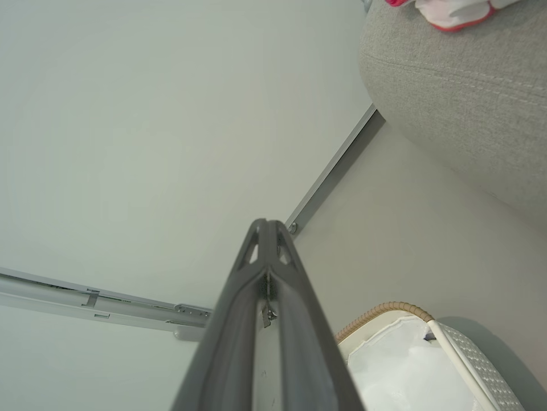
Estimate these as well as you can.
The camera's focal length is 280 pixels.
Which one is deeper in the image, the surface at (x=34, y=96) or the surface at (x=59, y=318)?
A. the surface at (x=34, y=96)
B. the surface at (x=59, y=318)
Answer:
B.
how much further is the surface at (x=345, y=228) than the surface at (x=438, y=270) from the cam
A. 86.5 cm
B. 22.2 cm
C. 34.9 cm
D. 55.0 cm
Answer:
B.
Which one is closer to the lens, the surface at (x=207, y=173) or the surface at (x=480, y=16), in this image?
A. the surface at (x=480, y=16)
B. the surface at (x=207, y=173)
Answer:
A.
Guess how far the surface at (x=454, y=229) is from the lens.
A. 49.4 cm
B. 98.8 cm
C. 139.6 cm
D. 69.9 cm
Answer:
A.
distance the surface at (x=207, y=173) and the surface at (x=59, y=318)
A. 50.1 cm
B. 75.5 cm
C. 113.9 cm
D. 171.7 cm
Answer:
A.
Tell me how far it is between the surface at (x=438, y=270) and the surface at (x=454, y=229).
A. 7.6 cm
B. 11.4 cm
Answer:
A.
how far is the surface at (x=345, y=228) from the surface at (x=480, y=16) in real life
A. 56.4 cm
B. 38.4 cm
C. 82.9 cm
Answer:
A.
